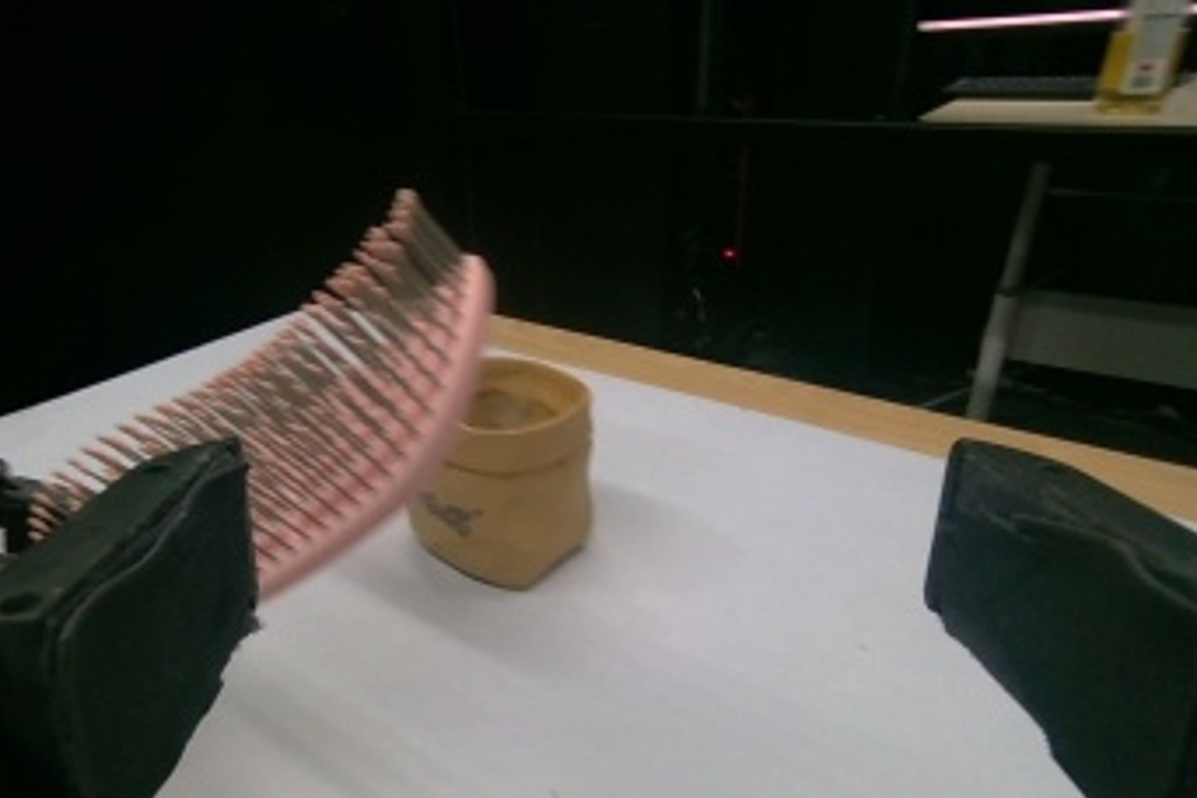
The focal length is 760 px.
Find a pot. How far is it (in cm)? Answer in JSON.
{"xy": [516, 474], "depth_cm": 29.6}
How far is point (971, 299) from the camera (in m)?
1.573
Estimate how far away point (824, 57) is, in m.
1.567
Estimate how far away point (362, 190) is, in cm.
147.1
